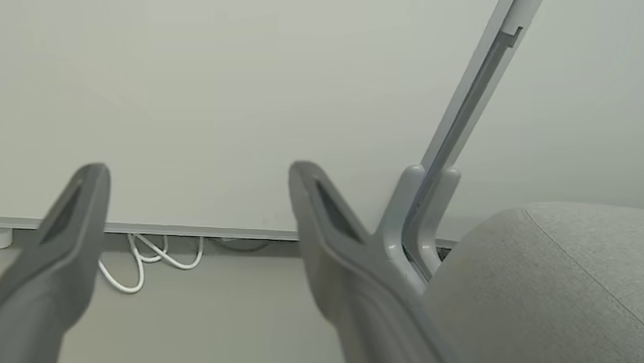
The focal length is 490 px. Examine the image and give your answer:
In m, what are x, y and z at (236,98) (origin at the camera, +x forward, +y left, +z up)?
(0.710, 0.124, 0.124)

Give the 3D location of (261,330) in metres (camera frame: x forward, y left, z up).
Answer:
(0.796, 0.097, -0.238)

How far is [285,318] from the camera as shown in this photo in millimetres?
834

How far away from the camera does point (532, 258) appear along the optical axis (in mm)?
615

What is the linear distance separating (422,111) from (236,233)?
377 mm

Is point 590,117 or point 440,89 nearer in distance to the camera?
point 440,89

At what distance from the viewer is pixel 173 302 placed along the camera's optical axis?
2.548 feet

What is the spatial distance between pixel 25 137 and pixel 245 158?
335mm

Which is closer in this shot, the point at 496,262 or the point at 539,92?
the point at 496,262

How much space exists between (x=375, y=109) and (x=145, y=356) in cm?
51.6

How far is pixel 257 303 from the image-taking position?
2.756ft

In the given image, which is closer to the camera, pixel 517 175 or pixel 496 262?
pixel 496 262

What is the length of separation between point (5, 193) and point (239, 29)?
1.412ft

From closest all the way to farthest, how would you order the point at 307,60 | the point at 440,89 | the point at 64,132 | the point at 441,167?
the point at 64,132
the point at 307,60
the point at 440,89
the point at 441,167

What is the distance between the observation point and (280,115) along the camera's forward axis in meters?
0.75

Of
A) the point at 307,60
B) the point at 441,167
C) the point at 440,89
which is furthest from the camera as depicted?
the point at 441,167

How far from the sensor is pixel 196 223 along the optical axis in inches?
32.16

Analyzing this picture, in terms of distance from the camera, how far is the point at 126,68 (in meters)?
0.62

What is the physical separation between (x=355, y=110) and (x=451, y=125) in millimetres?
191

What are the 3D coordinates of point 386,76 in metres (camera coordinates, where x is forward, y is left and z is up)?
(0.784, -0.100, 0.165)

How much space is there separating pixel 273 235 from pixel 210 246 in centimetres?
12.8

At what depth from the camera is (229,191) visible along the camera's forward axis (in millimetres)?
803

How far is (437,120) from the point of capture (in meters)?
0.87
